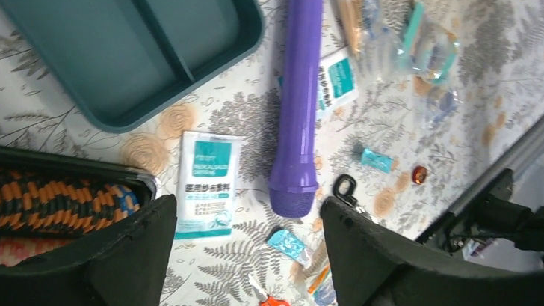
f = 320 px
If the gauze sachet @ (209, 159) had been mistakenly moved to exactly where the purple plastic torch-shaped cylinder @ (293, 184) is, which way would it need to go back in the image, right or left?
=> left
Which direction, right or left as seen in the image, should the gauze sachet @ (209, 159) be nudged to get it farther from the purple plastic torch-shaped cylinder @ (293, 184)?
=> left
